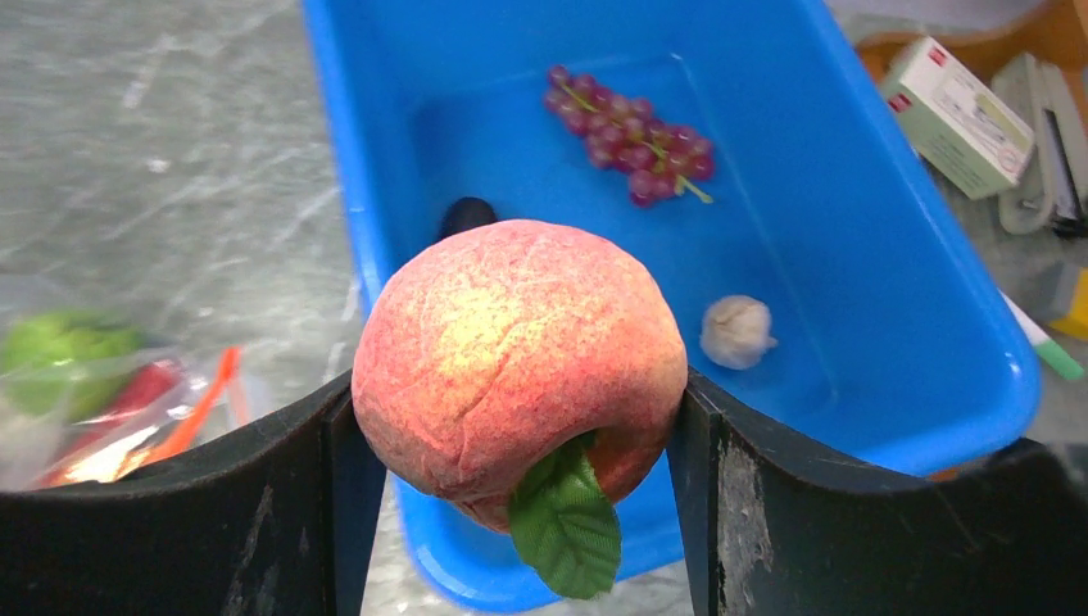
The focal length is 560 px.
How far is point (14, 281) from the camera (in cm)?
39.3
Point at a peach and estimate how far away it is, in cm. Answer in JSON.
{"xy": [522, 353], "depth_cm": 9.7}
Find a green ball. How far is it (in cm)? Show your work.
Position in the image: (58, 340)
Edge pixels: (61, 408), (78, 310)
Size in pixels = sqrt((78 - 61)**2 + (408 - 310)**2) = 99 px
Real size ~ 5.9 cm
Distance from the camera = focal length * real size / size in pixels = 560 * 5.9 / 99 = 33.4 cm
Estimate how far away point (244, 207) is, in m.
0.420
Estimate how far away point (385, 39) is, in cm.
38.8
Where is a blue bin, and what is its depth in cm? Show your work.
Position in the image: (897, 375)
Edge pixels: (318, 65), (988, 276)
Size in pixels = sqrt((988 - 318)**2 + (276 - 65)**2) = 702 px
Real size ~ 37.3 cm
Distance from the camera = focal length * real size / size in pixels = 560 * 37.3 / 702 = 29.8 cm
